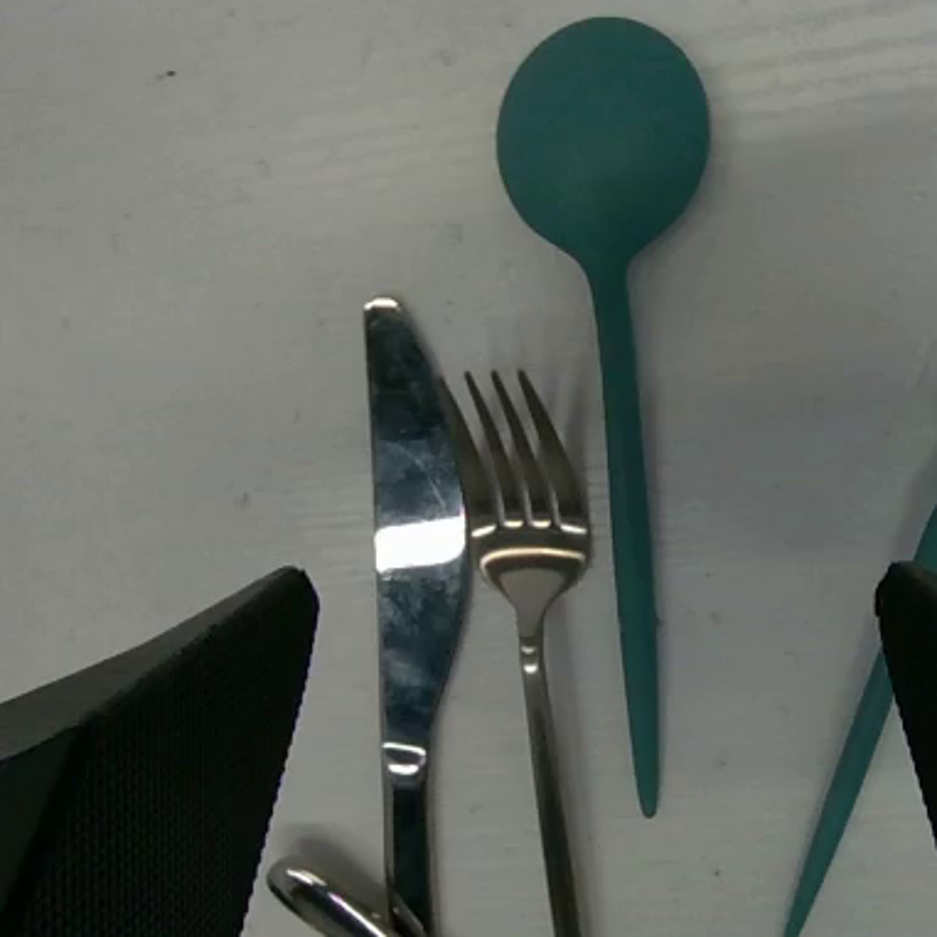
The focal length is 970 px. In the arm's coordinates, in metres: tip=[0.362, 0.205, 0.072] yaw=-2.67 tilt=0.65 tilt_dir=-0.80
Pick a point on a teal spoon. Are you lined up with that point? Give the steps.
Teal spoon: pixel (601, 138)
Spot straight below the gripper: (664, 466)
Gap right in the image ≈ -0.012 m
Gap up in the image ≈ 0.066 m
Image right, in the arm's axes = (cos(yaw), sin(yaw)) = (cos(-2.67), sin(-2.67)) = (-0.891, -0.454)
Image up, in the arm's axes = (-sin(yaw), cos(yaw)) = (0.454, -0.891)
Move = gap right × image right + gap up × image up = -0.012 × (-0.891, -0.454) + 0.066 × (0.454, -0.891) = (0.041, -0.053) m
Goal = tip + move = (0.362, 0.205) + (0.041, -0.053) = (0.403, 0.152) m
Length of the move = √(0.041² + (-0.053)²) = 0.067 m
Lined up (within 0.02 m)? 0.067 ≥ 0.02, so no
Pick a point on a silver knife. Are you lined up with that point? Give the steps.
Silver knife: pixel (421, 520)
Spot straight below the gripper: (664, 466)
Gap right in the image ≈ -0.056 m
Gap up in the image ≈ -0.017 m
Image right, in the arm's axes = (cos(yaw), sin(yaw)) = (cos(-2.67), sin(-2.67)) = (-0.891, -0.454)
Image up, in the arm's axes = (-sin(yaw), cos(yaw)) = (0.454, -0.891)
Move = gap right × image right + gap up × image up = -0.056 × (-0.891, -0.454) + (-0.017) × (0.454, -0.891) = (0.042, 0.041) m
Goal = tip + move = (0.362, 0.205) + (0.042, 0.041) = (0.404, 0.246) m
Length of the move = √(0.042² + 0.041²) = 0.059 m
Lined up (within 0.02 m)? 0.059 ≥ 0.02, so no
